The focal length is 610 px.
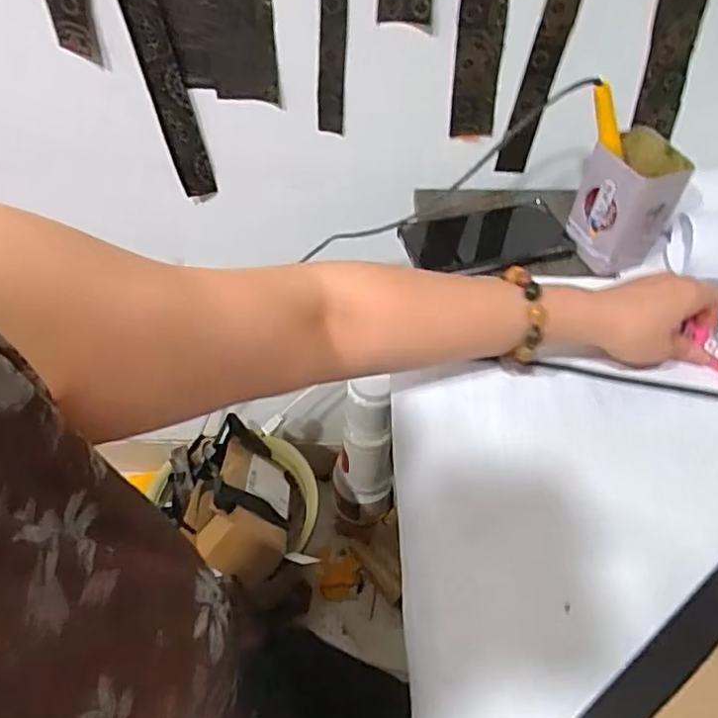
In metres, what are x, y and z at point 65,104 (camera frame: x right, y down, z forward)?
(-0.304, -0.264, 0.630)

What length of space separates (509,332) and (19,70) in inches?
21.94

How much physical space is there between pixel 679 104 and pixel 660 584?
0.461 meters

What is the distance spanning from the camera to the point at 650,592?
0.418m

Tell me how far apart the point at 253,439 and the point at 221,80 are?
1.830 feet

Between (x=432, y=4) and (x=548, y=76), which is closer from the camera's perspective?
(x=432, y=4)

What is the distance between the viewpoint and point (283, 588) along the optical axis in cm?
112.3

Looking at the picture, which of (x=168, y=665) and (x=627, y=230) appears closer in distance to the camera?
(x=168, y=665)

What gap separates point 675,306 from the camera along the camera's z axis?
1.529ft

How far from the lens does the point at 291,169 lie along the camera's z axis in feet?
2.224

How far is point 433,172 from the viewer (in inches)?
25.98

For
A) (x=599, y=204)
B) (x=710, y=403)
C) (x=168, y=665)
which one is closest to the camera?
(x=168, y=665)

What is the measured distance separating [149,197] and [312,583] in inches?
29.61

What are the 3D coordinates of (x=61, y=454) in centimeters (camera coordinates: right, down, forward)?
(-10.4, 3.3, 21.2)

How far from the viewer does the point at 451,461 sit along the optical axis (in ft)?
1.555

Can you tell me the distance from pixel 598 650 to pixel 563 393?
0.657ft

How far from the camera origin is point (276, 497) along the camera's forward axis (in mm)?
917

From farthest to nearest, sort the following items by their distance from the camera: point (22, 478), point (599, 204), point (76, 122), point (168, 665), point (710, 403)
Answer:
point (76, 122) → point (599, 204) → point (710, 403) → point (168, 665) → point (22, 478)

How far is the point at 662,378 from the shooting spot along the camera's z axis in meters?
0.519

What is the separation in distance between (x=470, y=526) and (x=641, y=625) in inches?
4.99

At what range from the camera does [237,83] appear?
0.599 meters

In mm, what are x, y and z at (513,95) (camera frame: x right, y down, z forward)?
(155, -264, 606)

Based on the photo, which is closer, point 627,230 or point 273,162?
point 627,230
